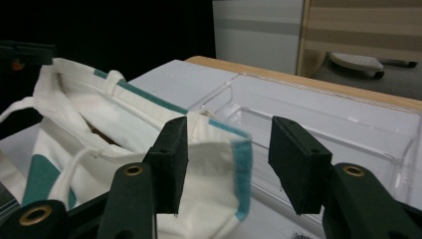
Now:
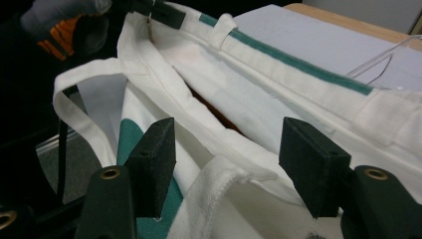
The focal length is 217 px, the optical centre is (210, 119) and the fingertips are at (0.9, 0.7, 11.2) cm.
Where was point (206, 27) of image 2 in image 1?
[100, 79]
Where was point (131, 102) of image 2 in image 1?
[41, 141]
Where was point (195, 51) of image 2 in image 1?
[96, 98]
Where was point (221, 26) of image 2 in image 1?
[111, 78]
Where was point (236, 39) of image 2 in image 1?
[122, 87]
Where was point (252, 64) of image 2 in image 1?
[133, 104]
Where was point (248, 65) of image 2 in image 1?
[131, 104]
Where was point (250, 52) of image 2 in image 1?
[132, 95]
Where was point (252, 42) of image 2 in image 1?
[133, 89]
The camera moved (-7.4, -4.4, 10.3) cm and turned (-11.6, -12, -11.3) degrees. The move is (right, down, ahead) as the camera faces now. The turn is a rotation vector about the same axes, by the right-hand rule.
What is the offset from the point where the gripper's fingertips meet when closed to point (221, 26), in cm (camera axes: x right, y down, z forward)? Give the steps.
In image 1: (111, 78)
Lens distortion: small
Without the rotation = (111, 78) rotated by (11.6, 12, 11.3) degrees = (171, 20)
Shift in x = 171 - 221 = -50 px
Pixels from centre = 171 - 210 = -39 px
Depth = (focal length · move right - pixels from centre · move ahead) / shift = (217 · (-7.4) - (-39) · 10.3) / (-50) = (-1605.8 - (-401.7)) / (-50) = -1204.1 / (-50) = 24.1 cm
Right of the camera = (x - centre x) · depth / focal length = (221 - 210) · 24.1 / 217 = 1.2 cm
Down from the camera = (y - centre y) · depth / focal length = (26 - 119) · 24.1 / 217 = -10.3 cm
Offset = (right, down, depth) - fingertips = (1.2, -10.3, 24.1) - (0.9, 0.7, 11.2) = (0.3, -11.0, 12.9) cm
Would the fingertips close on that exact spot? no
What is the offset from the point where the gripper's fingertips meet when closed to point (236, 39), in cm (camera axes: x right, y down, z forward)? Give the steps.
In image 1: (122, 87)
Lens distortion: small
Without the rotation = (122, 87) rotated by (11.6, 12, 11.3) degrees = (180, 31)
Shift in x = 180 - 236 = -56 px
Pixels from centre = 180 - 210 = -30 px
Depth = (focal length · move right - pixels from centre · move ahead) / shift = (217 · (-7.4) - (-30) · 10.3) / (-56) = (-1605.8 - (-309)) / (-56) = -1296.8 / (-56) = 23.2 cm
Right of the camera = (x - centre x) · depth / focal length = (236 - 210) · 23.2 / 217 = 2.8 cm
Down from the camera = (y - centre y) · depth / focal length = (39 - 119) · 23.2 / 217 = -8.6 cm
Offset = (right, down, depth) - fingertips = (2.8, -8.6, 23.2) - (0.9, 0.7, 11.2) = (1.9, -9.3, 12.0) cm
Would the fingertips close on that exact spot? no
